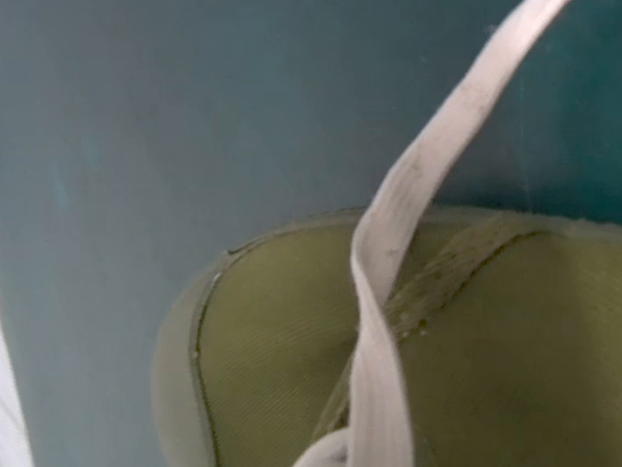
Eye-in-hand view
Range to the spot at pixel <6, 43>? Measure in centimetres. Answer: 31
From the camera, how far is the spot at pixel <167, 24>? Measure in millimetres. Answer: 213
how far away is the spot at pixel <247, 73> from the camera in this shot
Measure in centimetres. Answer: 19
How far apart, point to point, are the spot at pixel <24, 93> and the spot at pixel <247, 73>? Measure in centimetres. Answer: 17
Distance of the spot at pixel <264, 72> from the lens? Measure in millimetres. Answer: 180
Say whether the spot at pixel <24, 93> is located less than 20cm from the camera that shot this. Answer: No.
